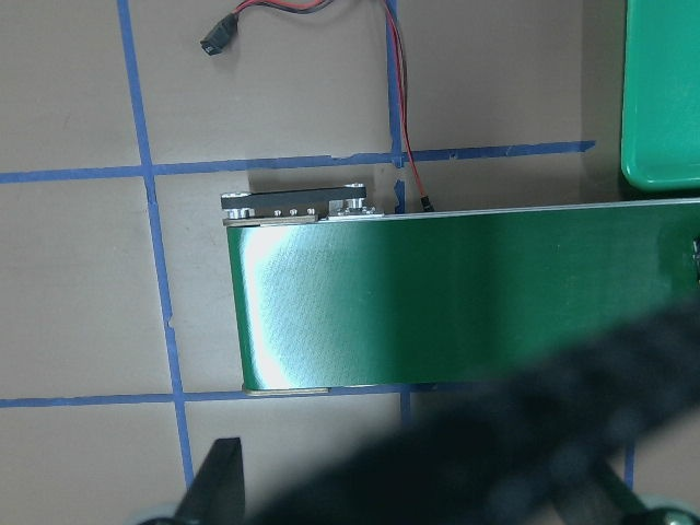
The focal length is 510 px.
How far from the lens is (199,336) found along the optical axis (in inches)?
20.53

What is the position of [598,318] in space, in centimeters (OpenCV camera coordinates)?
(21.1, 4.7, 43.5)

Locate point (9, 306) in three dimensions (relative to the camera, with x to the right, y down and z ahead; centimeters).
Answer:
(-35.2, 4.3, 51.8)

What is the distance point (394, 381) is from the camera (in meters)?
0.45

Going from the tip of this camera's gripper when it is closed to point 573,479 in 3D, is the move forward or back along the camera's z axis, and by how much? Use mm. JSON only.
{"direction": "back", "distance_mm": 29}

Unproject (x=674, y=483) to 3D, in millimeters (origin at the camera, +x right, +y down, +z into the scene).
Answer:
(349, 239, 549)

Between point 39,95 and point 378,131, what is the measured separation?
319 mm

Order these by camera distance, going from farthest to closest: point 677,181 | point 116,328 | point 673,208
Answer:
point 116,328, point 677,181, point 673,208

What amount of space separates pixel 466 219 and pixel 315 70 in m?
0.20

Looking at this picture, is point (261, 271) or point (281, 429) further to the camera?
point (281, 429)

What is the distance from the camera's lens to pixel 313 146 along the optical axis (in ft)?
1.57

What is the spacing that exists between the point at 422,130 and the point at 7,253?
428mm

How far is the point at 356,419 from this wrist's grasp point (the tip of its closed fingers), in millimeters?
393

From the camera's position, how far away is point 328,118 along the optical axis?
473mm

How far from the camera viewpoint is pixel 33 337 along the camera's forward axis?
0.53m

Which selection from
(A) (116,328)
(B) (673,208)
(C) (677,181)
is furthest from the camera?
(A) (116,328)

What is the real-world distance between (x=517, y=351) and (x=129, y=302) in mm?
380

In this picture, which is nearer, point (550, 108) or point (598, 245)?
point (598, 245)

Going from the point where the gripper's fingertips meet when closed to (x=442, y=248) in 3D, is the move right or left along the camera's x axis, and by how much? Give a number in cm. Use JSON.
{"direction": "right", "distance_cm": 6.3}

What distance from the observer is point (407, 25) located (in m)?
0.45

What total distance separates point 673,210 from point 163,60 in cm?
46.1

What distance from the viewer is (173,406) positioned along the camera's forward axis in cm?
54.0

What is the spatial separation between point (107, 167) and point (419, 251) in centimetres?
30.8

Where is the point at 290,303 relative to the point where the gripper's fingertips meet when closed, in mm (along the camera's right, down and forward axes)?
(-67, -24, 280)

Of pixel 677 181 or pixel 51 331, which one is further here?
pixel 51 331

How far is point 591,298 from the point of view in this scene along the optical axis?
0.43 meters

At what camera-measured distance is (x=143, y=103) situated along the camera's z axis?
0.47 metres
